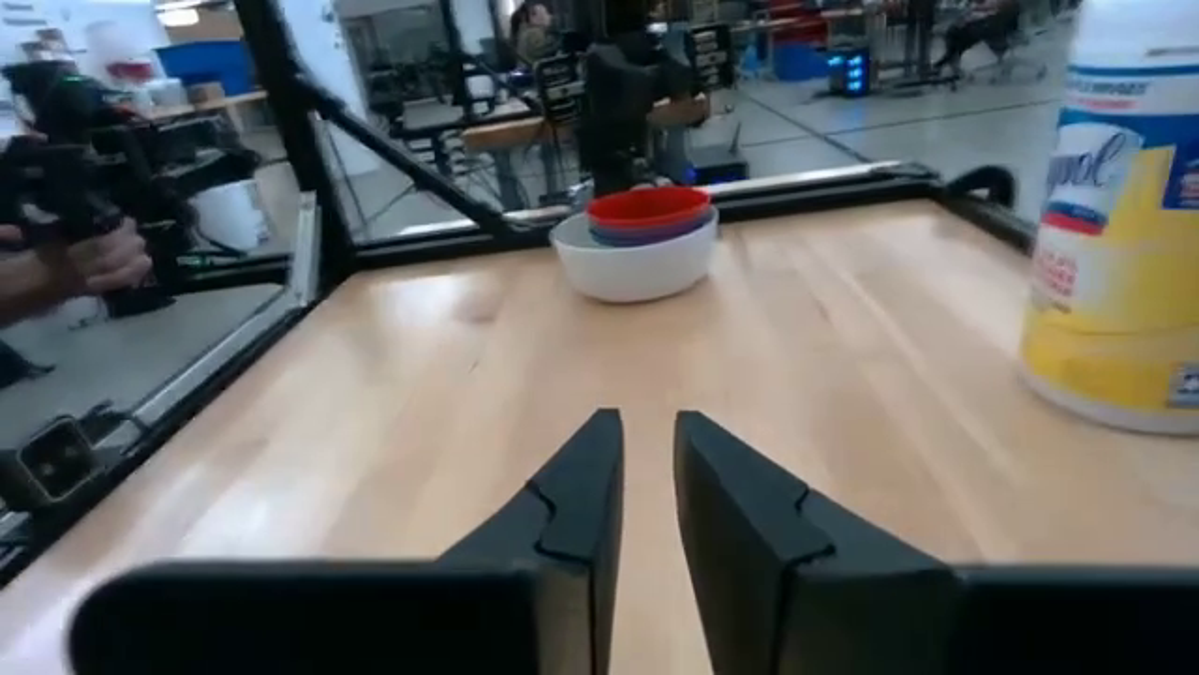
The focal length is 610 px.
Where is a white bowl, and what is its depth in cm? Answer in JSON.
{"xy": [639, 272], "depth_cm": 53.8}
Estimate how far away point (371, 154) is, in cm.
80.0
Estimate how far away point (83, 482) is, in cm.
40.4
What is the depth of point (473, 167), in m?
2.025
